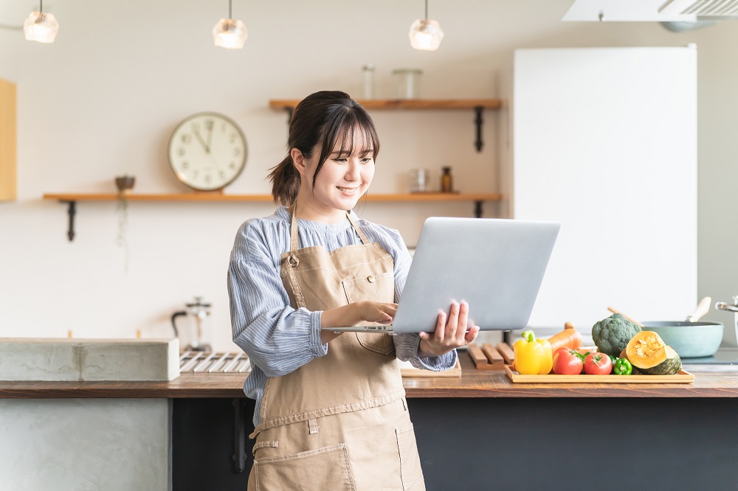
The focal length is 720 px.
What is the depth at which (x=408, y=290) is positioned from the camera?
1.28 meters

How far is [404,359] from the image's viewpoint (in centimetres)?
151

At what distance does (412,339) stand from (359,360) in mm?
120

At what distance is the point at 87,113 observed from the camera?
3.85 metres

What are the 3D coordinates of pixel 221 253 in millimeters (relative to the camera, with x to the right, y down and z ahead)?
(-788, 45, 3848)

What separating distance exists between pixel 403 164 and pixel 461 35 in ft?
2.43

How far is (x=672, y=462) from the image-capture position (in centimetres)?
196

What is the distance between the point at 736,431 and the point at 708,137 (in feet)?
6.45

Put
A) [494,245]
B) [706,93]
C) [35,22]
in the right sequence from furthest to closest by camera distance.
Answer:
[706,93] → [35,22] → [494,245]

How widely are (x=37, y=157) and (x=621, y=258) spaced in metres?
3.03

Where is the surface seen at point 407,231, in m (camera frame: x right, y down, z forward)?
(0.21, -0.07, 3.81)

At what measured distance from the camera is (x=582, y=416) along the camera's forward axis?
77.1 inches

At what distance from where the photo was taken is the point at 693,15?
2.27m

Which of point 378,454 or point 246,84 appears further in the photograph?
point 246,84

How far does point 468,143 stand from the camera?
3.79 m

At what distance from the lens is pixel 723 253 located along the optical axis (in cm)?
342

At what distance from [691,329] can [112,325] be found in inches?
114

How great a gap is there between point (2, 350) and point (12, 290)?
2.11m

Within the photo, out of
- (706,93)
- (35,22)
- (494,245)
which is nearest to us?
(494,245)

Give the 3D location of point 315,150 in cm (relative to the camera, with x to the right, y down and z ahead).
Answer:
(-11, -20, 148)

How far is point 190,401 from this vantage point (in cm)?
196

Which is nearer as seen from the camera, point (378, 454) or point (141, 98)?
point (378, 454)
